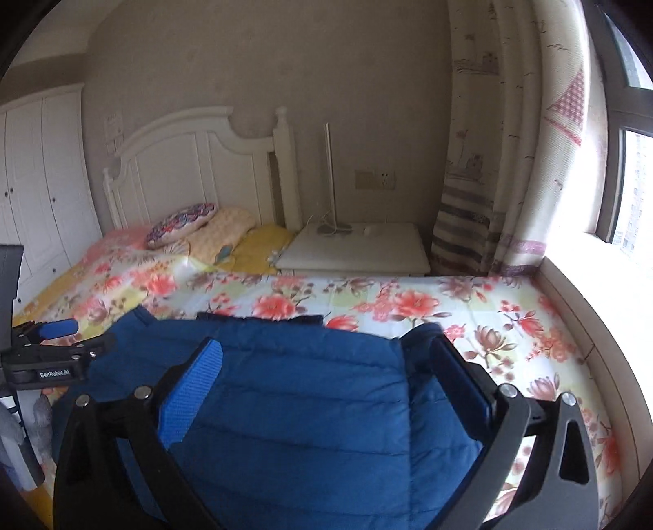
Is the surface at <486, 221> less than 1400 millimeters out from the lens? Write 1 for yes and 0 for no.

1

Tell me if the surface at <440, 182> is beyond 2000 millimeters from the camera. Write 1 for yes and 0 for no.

0

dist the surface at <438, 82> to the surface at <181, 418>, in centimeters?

Best guess: 121.1 centimeters.

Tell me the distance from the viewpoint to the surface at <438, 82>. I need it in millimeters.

Close to 764 millimeters.

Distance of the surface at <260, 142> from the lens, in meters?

The depth is 1.024 meters.

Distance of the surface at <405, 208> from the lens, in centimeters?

The surface at <405, 208> sits about 108.5 centimeters away.

